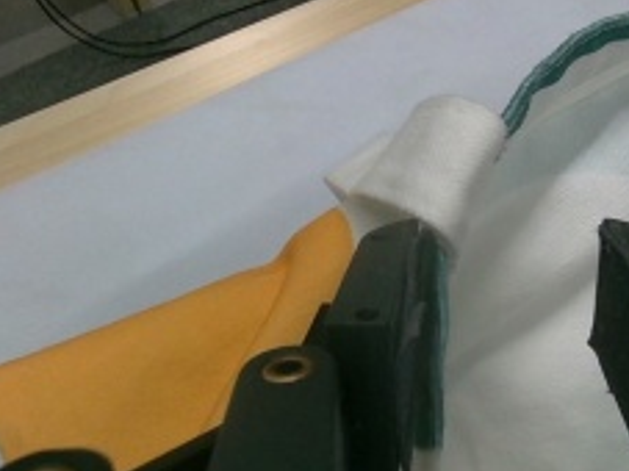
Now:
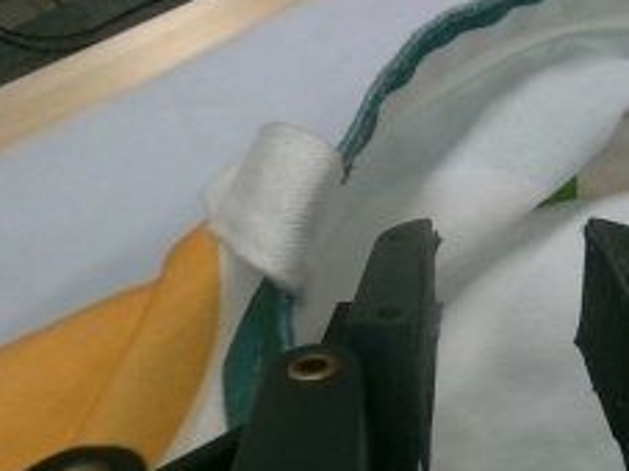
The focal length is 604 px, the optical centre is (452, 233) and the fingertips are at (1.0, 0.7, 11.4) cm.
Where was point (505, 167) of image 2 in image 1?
out of view
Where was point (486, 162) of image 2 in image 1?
[615, 168]
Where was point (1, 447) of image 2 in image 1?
[137, 406]
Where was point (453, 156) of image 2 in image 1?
[582, 160]
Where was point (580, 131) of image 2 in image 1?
out of view
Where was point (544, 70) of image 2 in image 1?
out of view
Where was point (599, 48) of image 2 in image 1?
out of view
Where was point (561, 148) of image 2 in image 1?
out of view
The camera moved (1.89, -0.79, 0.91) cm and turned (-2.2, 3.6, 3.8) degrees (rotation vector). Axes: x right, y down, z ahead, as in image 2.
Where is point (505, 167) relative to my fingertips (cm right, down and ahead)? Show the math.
In image 1: out of view, so can't triangulate
Estimated depth ~ 17.9 cm
Right of the camera = (x - centre x) * depth / focal length = (505 - 452) * 17.9 / 604 = 1.6 cm
Down from the camera = (y - centre y) * depth / focal length = (167 - 233) * 17.9 / 604 = -2.0 cm
From the fingertips = (right, down, depth) - fingertips = (1.6, -2.0, 17.9) - (1.0, 0.7, 11.4) = (0.6, -2.7, 6.5) cm
If I closed now, would that point be between the fingertips? no
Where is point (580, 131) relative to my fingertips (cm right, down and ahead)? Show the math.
In image 1: out of view, so can't triangulate
Estimated depth ~ 18.3 cm
Right of the camera = (x - centre x) * depth / focal length = (580 - 452) * 18.3 / 604 = 3.9 cm
Down from the camera = (y - centre y) * depth / focal length = (131 - 233) * 18.3 / 604 = -3.1 cm
From the fingertips = (right, down, depth) - fingertips = (3.9, -3.1, 18.3) - (1.0, 0.7, 11.4) = (2.9, -3.8, 6.9) cm
If I closed now, would that point be between the fingertips? no
